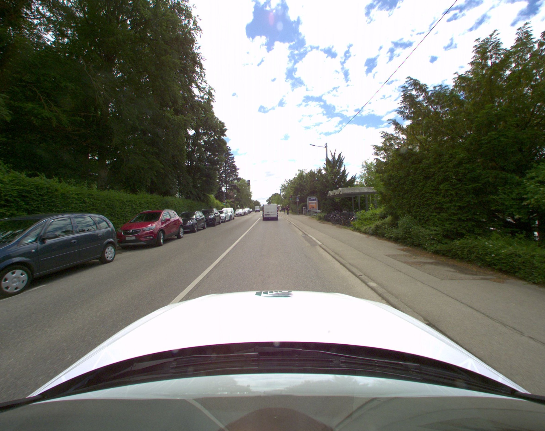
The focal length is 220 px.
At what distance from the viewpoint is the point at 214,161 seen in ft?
99.8

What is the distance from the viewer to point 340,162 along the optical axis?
2335cm

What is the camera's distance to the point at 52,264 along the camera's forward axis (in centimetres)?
523

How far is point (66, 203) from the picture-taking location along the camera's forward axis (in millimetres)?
9514

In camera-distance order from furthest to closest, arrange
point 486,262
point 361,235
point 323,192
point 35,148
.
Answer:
point 323,192 → point 35,148 → point 361,235 → point 486,262

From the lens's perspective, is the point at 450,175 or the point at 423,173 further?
the point at 423,173

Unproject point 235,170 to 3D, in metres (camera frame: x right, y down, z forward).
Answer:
(-13.17, -15.77, 78.41)

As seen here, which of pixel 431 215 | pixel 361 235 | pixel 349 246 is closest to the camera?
pixel 431 215

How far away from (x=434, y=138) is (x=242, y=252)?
6.84m

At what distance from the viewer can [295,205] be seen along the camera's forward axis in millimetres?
46663

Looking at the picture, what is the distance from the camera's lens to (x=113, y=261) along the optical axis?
7152 millimetres

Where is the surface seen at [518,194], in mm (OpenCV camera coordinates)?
(5399, -462, 4918)

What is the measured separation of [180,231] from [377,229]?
10285 mm

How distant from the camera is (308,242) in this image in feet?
30.7

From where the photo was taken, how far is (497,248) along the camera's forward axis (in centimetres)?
482

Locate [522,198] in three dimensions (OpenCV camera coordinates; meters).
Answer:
(5.46, -0.36, 4.91)

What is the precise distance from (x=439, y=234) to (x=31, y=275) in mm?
10388

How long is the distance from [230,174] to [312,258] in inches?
2913

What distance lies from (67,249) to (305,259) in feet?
20.2

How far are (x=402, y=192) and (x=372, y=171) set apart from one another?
202 centimetres

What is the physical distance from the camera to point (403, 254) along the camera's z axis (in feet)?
22.0

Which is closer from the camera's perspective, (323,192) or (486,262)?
(486,262)
